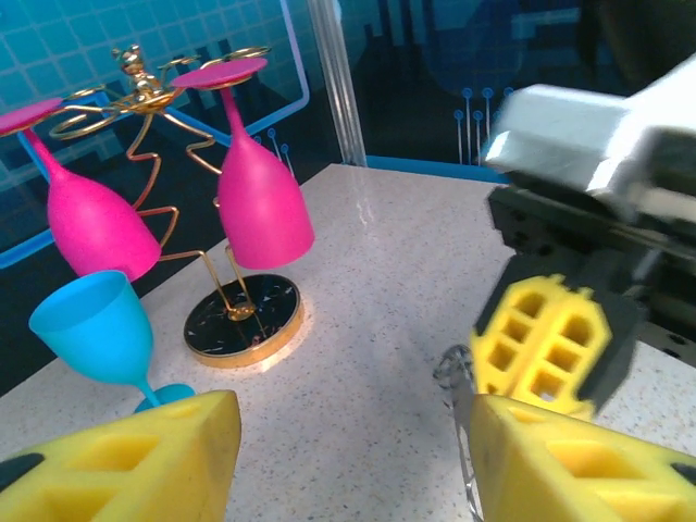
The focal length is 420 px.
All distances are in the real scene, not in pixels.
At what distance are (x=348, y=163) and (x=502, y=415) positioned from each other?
0.91 metres

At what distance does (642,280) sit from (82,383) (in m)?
0.60

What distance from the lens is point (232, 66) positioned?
327mm

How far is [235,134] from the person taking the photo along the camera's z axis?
0.35 metres

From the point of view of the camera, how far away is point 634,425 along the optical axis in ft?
1.14

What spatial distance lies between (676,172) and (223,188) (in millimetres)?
327

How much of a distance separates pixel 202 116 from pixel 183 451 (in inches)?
27.41

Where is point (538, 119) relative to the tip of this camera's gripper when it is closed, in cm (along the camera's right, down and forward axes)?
(5.3, -7.4, 2.7)

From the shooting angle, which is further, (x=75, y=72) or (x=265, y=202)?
(x=75, y=72)

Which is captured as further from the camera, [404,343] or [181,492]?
[404,343]

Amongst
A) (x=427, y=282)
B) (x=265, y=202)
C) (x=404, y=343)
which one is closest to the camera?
(x=265, y=202)

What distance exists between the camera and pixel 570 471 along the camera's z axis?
0.07 meters

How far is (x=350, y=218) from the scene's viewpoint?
0.72 meters

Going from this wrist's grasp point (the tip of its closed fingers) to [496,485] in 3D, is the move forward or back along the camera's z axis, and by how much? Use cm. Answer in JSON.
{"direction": "back", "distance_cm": 2.0}

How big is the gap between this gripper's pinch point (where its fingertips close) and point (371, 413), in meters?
0.34

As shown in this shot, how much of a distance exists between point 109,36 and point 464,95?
551 millimetres

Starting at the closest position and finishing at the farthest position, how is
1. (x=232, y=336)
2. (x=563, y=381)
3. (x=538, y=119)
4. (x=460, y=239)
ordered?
1. (x=538, y=119)
2. (x=563, y=381)
3. (x=232, y=336)
4. (x=460, y=239)

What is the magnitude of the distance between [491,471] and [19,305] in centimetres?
64.2

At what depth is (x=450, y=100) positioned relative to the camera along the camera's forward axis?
2.494 feet

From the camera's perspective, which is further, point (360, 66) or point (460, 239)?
point (360, 66)

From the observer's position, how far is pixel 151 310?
623 mm

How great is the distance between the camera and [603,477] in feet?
0.21

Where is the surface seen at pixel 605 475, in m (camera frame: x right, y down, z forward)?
(0.041, 0.034, 0.066)

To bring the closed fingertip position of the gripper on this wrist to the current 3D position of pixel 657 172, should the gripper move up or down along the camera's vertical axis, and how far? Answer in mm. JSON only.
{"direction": "up", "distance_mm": 57}

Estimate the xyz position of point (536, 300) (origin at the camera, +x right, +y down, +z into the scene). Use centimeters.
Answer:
(7.5, 1.6, 16.7)

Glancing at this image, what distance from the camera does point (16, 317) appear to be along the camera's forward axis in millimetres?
537

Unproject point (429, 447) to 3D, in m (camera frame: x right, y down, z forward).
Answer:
(0.071, 0.164, 0.370)
